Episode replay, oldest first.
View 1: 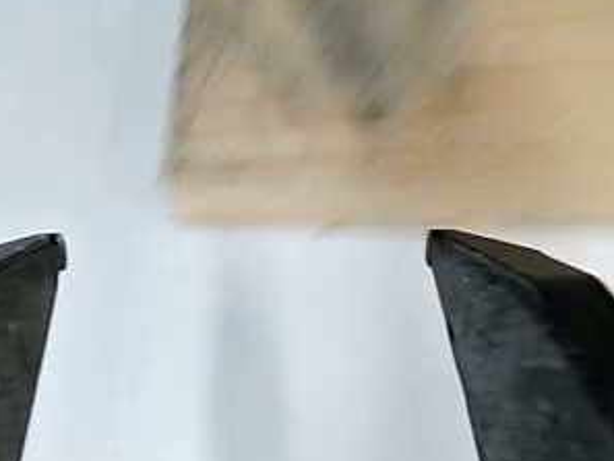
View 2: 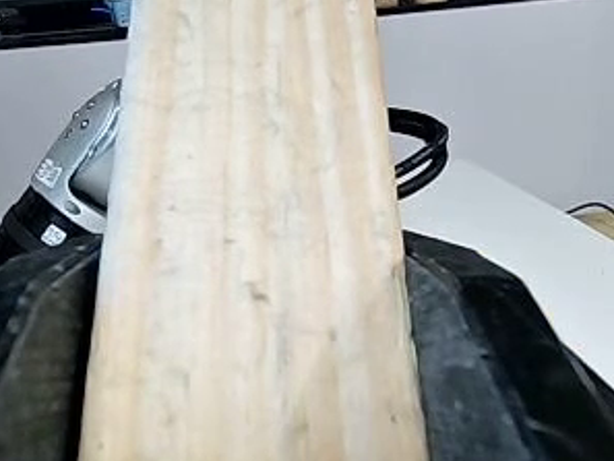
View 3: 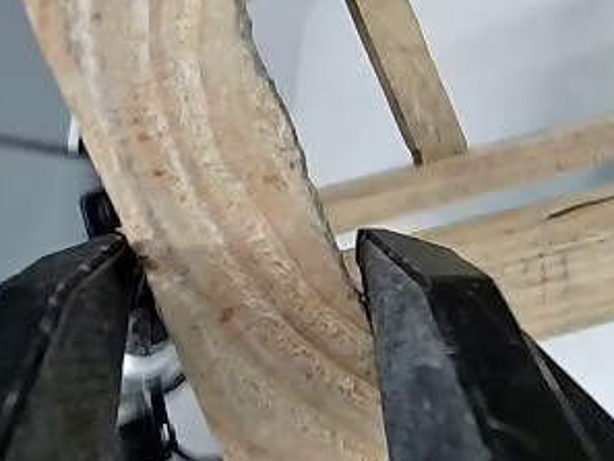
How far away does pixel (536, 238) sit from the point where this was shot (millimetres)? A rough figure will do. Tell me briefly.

Around 130 mm.

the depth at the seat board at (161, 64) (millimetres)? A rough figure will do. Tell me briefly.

About 92 mm.

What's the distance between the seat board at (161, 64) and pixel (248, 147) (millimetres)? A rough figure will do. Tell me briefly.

I'd say 18 mm.

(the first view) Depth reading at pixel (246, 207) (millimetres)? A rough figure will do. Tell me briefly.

About 165 mm.

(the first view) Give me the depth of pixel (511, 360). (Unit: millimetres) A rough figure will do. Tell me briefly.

It's 76 mm away.

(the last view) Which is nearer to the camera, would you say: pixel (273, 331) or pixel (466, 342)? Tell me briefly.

Pixel (466, 342), it seems.

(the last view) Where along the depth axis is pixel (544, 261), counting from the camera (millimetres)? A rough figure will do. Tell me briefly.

128 mm.

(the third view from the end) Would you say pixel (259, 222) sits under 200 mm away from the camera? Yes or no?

Yes

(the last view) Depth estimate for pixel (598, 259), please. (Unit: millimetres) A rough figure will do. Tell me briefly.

That's 129 mm.

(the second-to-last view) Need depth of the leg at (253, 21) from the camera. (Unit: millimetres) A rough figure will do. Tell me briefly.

96 mm or so.

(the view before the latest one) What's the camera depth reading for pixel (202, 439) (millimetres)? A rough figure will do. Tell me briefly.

Somewhere near 69 mm.

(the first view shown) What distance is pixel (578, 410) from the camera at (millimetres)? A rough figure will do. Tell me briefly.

About 63 mm.

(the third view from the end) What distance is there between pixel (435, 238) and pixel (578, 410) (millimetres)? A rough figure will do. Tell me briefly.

Estimated: 44 mm.

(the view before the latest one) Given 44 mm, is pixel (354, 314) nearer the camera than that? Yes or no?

No

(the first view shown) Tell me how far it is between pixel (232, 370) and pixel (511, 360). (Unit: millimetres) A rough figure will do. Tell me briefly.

About 91 mm, straight-line.

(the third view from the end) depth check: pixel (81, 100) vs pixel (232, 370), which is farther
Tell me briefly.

Looks like pixel (81, 100).

